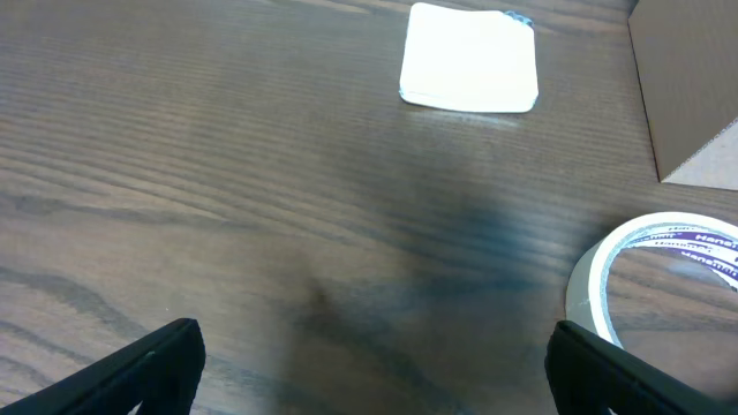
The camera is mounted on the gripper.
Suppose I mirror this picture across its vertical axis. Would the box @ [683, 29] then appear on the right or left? left
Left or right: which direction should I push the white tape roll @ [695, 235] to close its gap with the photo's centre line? left
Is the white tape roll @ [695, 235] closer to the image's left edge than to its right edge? no
